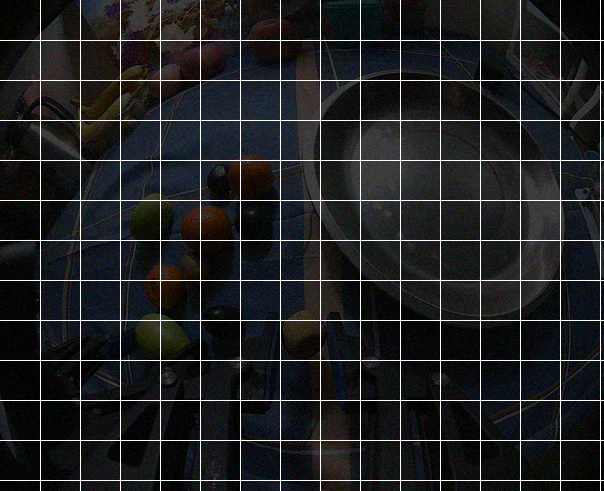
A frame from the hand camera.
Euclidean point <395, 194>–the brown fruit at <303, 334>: 125 mm.
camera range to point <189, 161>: 218 mm.
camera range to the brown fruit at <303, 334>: 104 mm.
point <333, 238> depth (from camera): 130 mm.
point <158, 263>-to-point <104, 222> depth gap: 45 mm.
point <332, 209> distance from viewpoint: 138 mm.
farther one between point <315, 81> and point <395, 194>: Point <315, 81>.
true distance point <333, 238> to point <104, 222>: 321 mm.
